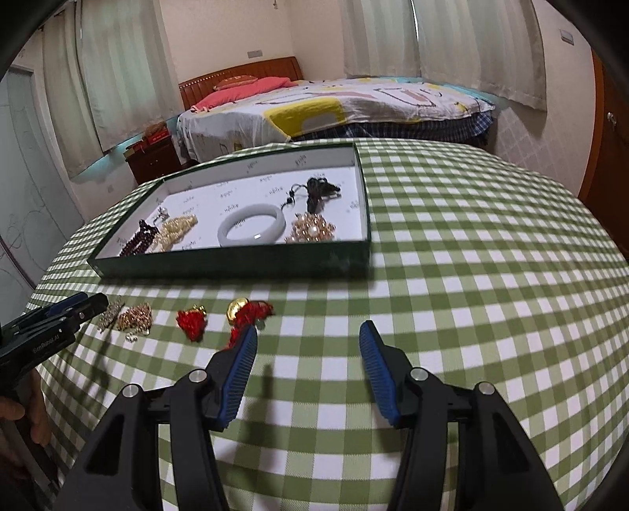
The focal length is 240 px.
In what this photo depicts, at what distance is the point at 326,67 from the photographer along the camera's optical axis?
1815mm

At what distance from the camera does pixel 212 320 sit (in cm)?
16.7

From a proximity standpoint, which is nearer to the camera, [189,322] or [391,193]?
[189,322]

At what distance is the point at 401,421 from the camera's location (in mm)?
62

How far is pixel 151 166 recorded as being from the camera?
1667mm

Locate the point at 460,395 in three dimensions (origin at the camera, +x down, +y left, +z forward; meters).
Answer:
(0.046, -0.056, 0.065)

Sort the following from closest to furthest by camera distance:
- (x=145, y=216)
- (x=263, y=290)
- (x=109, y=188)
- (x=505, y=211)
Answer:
(x=263, y=290), (x=505, y=211), (x=145, y=216), (x=109, y=188)

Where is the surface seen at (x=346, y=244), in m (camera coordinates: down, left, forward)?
(-0.016, -0.025, 0.150)

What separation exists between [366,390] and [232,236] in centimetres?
18.8

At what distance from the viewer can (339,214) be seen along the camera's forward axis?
0.230 meters

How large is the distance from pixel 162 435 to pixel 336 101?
2.335 feet

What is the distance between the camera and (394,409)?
0.211ft

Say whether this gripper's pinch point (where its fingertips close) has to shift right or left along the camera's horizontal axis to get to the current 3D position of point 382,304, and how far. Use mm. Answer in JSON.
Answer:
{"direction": "right", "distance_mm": 50}

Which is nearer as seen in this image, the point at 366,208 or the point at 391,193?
the point at 366,208

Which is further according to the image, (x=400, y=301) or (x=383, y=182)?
(x=383, y=182)

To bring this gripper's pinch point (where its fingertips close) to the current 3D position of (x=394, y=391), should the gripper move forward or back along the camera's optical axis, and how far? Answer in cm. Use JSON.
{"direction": "back", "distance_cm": 5.9}

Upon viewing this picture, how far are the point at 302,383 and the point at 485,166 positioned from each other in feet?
1.359

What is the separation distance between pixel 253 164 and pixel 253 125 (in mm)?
292

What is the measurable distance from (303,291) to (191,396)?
0.385 ft

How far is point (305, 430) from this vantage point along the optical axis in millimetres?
106

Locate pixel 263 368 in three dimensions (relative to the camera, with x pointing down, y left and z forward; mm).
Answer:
(60, 26, 136)

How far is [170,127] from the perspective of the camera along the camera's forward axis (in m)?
1.760

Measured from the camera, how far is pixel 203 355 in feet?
0.483

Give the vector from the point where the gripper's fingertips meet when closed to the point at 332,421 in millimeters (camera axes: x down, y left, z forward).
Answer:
(43, -13, -21)

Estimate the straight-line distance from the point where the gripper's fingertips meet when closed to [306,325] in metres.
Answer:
0.024

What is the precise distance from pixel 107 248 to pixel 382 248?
0.341 metres

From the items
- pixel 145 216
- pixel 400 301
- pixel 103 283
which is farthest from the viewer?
pixel 145 216
